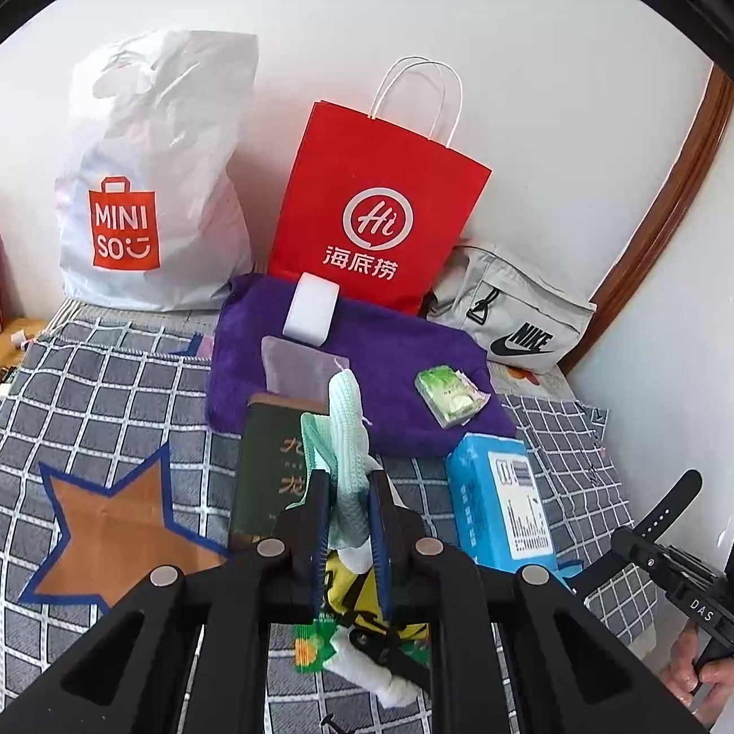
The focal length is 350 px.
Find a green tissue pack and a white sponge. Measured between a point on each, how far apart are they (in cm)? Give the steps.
Green tissue pack: at (449, 396), depth ≈ 40.7 cm
White sponge: at (311, 311), depth ≈ 40.6 cm
Difference in the image plane ≈ 19.3 cm
Depth difference = 40.7 - 40.6 = 0.1 cm
Straight-line distance = √(difference in the image plane² + depth difference²) = √(19.3² + 0.1²) = 19.3 cm
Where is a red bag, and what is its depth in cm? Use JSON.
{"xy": [375, 215], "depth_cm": 37.7}
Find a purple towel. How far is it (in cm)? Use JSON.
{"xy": [398, 350], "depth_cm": 47.6}
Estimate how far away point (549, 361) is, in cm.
57.6
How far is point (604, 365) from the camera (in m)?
0.660
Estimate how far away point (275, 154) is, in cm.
39.0
